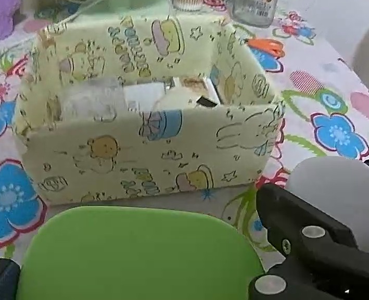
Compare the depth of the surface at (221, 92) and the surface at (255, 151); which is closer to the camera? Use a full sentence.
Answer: Looking at the surface at (221, 92) and the surface at (255, 151), what sits nearer the lens is the surface at (255, 151).
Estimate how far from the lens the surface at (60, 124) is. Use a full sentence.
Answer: In this image, the depth of the surface at (60, 124) is roughly 0.192 m.
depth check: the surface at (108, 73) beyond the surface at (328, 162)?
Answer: yep
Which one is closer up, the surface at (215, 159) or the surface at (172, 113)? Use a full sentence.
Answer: For the surface at (215, 159) versus the surface at (172, 113), closer to the camera is the surface at (172, 113).
